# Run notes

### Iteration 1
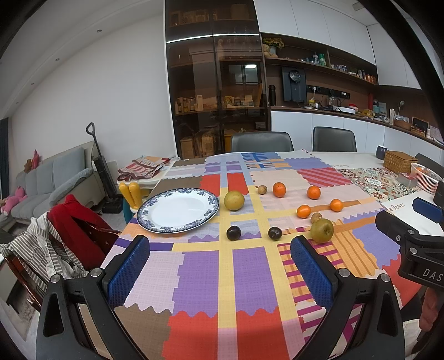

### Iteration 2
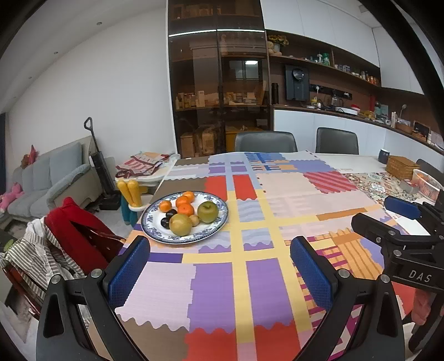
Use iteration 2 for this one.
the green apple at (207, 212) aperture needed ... 1.8 inches.
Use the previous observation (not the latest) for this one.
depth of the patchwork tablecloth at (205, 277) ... 9.9 inches.
